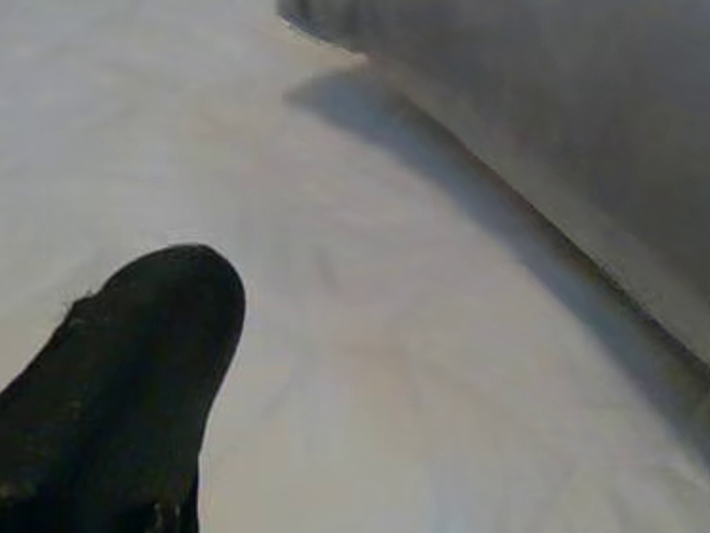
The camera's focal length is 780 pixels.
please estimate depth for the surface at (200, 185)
16.0 in
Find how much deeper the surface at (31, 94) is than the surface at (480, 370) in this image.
6.3 in
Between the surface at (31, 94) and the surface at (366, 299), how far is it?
10.4 in
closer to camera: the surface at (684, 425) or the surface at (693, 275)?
the surface at (693, 275)
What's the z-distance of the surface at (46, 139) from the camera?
17.4 in
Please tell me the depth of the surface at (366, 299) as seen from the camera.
13.6 in
